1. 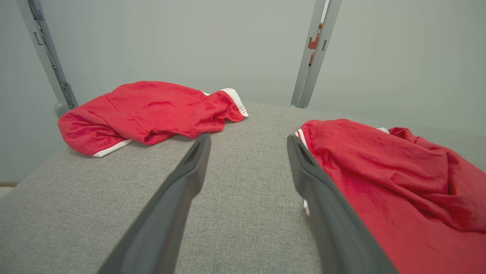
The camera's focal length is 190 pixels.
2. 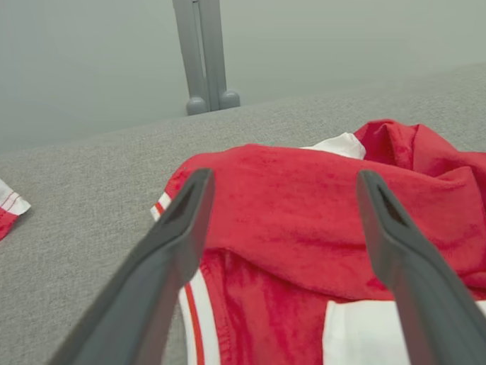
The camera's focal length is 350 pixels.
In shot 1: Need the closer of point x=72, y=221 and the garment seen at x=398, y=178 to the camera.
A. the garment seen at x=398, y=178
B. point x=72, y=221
B.

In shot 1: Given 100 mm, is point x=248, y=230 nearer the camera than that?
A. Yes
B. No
B.

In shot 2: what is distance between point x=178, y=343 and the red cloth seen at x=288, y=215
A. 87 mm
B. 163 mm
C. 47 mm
A.

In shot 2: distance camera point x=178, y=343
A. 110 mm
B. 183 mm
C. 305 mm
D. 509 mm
B.

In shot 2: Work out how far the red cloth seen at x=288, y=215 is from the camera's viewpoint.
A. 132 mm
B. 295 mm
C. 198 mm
C.

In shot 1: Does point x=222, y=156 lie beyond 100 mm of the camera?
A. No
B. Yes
B.

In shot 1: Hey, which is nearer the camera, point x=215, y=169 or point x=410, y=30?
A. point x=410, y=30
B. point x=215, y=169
B.

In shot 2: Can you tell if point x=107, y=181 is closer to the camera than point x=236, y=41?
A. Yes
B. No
A.

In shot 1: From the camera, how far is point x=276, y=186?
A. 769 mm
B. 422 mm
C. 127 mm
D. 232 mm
D.

